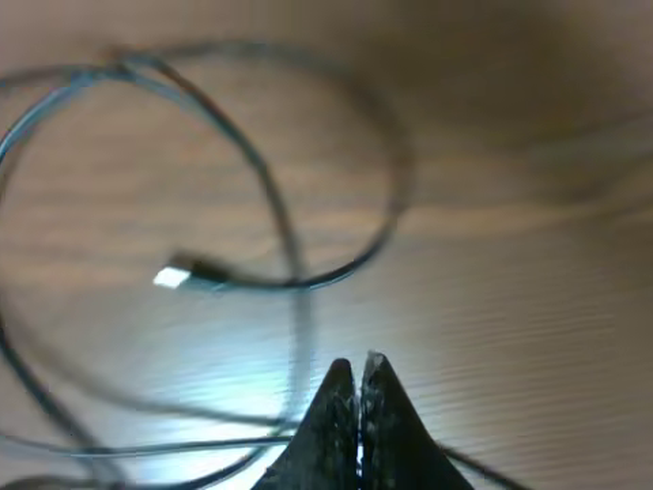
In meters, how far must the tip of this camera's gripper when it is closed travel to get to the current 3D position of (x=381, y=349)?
0.153

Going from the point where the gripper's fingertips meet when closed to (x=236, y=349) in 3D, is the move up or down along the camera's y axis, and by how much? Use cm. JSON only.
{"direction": "down", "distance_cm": 2.2}

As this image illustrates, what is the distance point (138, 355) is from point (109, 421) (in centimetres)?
3.9

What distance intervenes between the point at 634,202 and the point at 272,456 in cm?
25.1

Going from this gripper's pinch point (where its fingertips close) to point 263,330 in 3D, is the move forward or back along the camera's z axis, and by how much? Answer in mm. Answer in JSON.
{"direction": "forward", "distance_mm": 148}

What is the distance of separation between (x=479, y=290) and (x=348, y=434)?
0.192 metres

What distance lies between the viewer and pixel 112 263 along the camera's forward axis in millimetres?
241

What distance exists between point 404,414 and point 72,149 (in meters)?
0.237

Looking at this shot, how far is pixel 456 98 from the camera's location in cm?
24.1

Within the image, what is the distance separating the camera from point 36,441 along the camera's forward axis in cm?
24.3

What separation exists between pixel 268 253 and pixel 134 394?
0.105 m

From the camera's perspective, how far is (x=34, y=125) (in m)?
0.239

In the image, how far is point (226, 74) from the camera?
239 mm

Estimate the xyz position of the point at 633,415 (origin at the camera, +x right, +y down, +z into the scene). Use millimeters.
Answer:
(179, 99, 246)

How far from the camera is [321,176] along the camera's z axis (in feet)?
0.791

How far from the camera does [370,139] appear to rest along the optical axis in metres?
0.241

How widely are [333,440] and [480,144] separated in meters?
0.212

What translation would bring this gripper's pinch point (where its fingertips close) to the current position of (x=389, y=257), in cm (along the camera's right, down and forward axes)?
(3.0, -2.7, 14.8)

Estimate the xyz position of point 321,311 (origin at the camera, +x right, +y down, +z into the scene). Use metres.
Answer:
(-0.002, 0.036, 0.243)

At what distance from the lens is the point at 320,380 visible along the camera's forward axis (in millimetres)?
243

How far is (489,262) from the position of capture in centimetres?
24.3

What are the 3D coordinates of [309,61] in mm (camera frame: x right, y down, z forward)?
(-9, -99, 240)
